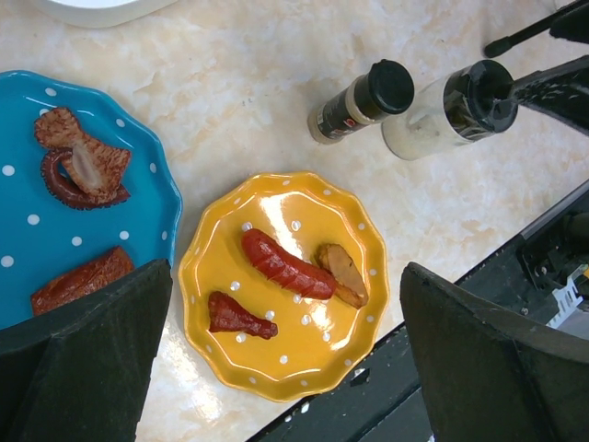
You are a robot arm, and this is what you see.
At the same distance, could all of the red sausage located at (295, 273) be captured in a frame sized to just contain the yellow plate located at (308, 214)? yes
If a camera held a short fixed distance away must tile images to capture a whole object, which of the yellow plate located at (308, 214) or the red sausage would need more tiles? the yellow plate
